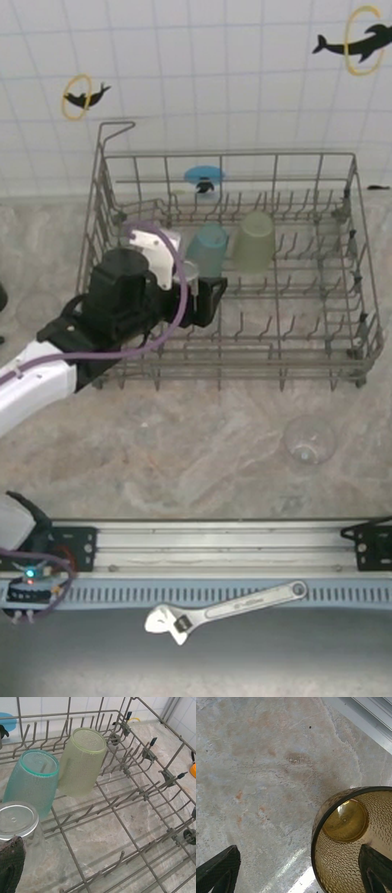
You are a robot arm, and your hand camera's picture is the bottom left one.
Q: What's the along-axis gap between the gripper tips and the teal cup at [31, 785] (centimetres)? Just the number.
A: 14.2
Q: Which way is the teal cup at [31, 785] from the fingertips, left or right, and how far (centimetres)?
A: 10.5 left
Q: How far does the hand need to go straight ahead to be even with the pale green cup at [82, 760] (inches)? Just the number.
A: 7.7
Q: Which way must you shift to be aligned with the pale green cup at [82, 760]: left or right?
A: left
